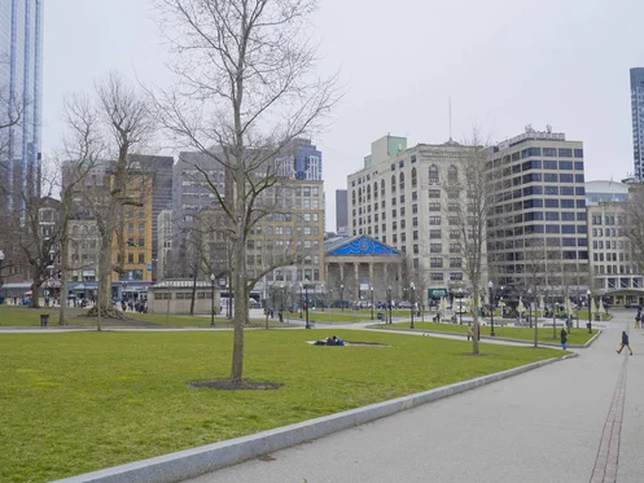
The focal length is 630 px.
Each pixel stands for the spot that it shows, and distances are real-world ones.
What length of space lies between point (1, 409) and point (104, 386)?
3018 millimetres

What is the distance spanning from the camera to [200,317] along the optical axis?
58.0 metres

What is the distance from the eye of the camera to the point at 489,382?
724 inches

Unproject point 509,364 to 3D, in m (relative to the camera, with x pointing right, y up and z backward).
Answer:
(7.09, -4.65, -23.99)

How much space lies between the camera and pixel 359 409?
10.8m

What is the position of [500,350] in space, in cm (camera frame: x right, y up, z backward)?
(923, -562, -3280)

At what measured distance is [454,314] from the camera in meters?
72.8

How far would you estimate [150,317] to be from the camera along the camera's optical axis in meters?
50.8

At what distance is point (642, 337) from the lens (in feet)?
173

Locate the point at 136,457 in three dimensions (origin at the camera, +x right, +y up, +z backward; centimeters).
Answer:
(-207, -242, -695)

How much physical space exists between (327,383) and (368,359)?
26.4ft

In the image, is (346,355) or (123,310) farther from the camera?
(123,310)

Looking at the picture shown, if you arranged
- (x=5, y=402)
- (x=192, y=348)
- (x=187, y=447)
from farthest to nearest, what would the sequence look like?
(x=192, y=348) → (x=5, y=402) → (x=187, y=447)

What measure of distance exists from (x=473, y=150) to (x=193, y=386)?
2218 cm

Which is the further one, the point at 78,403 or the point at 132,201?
the point at 132,201

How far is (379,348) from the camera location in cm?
2839

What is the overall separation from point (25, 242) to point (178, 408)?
52.4 meters

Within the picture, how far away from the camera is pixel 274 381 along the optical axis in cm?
1437

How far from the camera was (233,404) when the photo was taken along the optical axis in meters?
10.8

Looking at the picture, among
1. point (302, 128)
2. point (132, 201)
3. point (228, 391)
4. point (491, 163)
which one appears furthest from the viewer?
point (132, 201)

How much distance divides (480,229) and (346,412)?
21.1 m

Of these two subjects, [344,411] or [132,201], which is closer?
[344,411]

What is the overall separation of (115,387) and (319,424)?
480 cm
